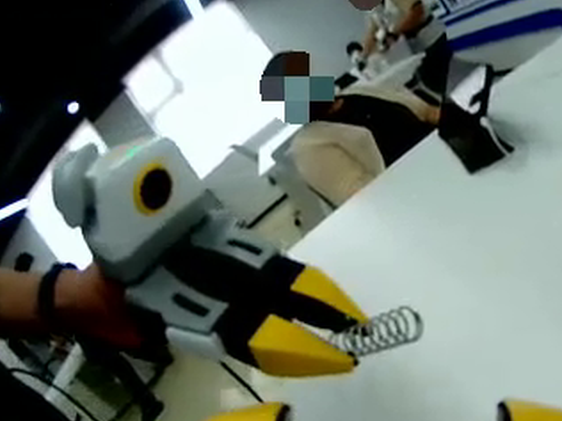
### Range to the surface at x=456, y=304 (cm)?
29.1 centimeters

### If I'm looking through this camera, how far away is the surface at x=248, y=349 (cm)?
16.6 centimeters

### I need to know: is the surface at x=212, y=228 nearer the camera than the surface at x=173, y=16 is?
yes

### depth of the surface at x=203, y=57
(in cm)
413.3 centimeters

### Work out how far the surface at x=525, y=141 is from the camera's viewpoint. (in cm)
41.0 centimeters

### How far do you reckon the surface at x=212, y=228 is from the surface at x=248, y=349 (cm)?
8.9 centimeters

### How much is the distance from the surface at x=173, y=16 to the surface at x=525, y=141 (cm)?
455.2 centimeters

